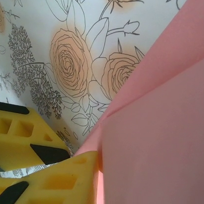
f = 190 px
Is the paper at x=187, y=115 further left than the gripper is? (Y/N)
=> N
